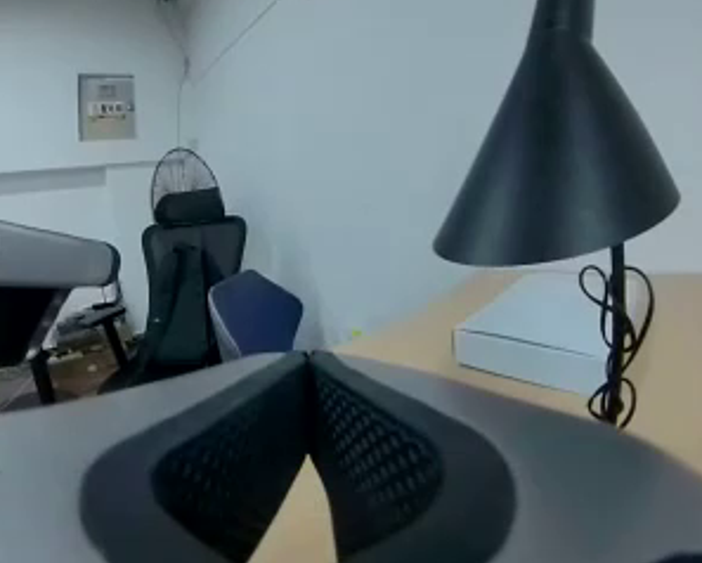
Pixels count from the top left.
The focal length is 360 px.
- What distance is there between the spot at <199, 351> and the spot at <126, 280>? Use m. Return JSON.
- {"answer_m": 1.79}
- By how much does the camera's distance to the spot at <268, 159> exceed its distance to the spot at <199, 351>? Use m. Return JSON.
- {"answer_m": 0.58}
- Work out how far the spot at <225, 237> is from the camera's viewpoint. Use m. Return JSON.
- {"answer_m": 1.55}
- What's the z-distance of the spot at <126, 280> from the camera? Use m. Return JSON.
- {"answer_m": 2.60}
